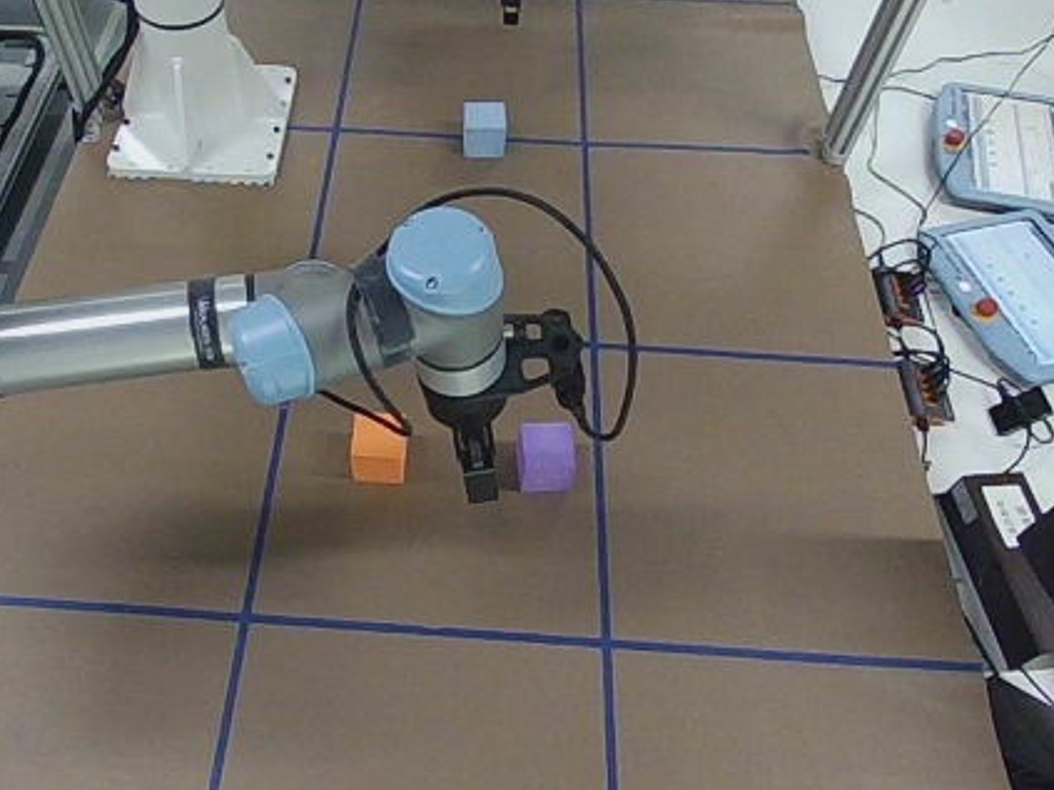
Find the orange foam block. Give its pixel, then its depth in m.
(377, 452), 1.070 m
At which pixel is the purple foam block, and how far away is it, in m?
(546, 449), 1.073 m
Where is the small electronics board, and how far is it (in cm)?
(920, 357), 130.1 cm
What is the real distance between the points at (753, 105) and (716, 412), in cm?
61.6
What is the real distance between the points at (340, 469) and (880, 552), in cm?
63.8
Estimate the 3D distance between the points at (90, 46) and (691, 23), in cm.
101.7
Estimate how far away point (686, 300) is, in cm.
127.9
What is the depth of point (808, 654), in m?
1.001
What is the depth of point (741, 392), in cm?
119.1
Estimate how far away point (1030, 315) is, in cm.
136.0
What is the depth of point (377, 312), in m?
0.628
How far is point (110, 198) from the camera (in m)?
1.391
